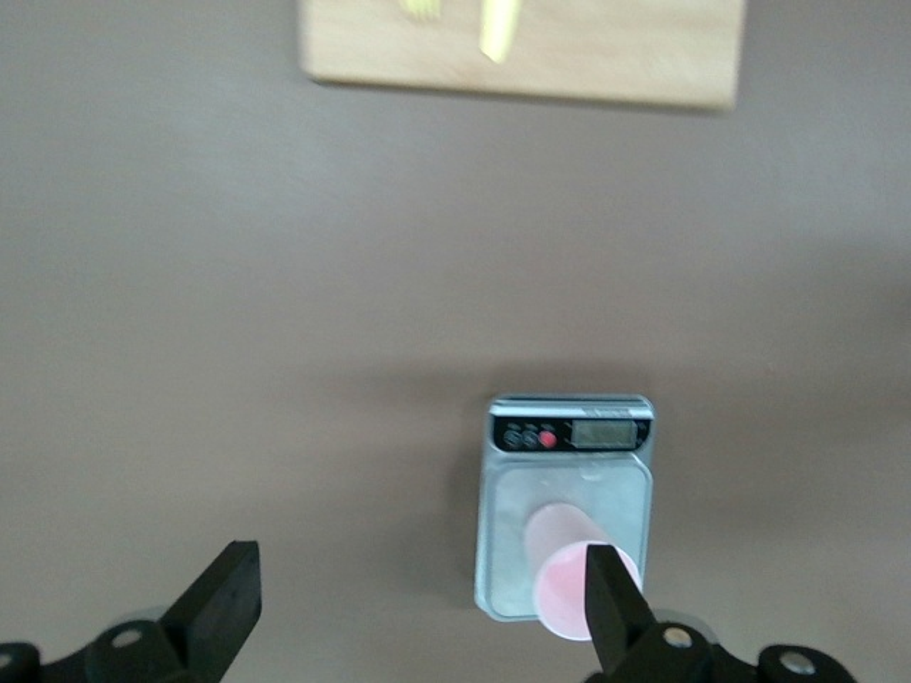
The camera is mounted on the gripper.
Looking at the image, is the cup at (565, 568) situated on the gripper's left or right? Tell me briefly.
My answer: right.

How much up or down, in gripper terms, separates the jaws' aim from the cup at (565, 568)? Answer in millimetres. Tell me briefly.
109mm down.

